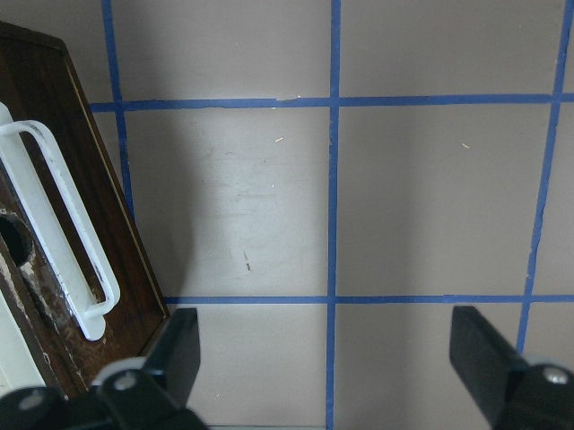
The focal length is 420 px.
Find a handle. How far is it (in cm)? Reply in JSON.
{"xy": [88, 313], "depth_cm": 34.4}
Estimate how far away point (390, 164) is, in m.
0.470
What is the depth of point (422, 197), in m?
0.479
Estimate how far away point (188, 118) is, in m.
0.461
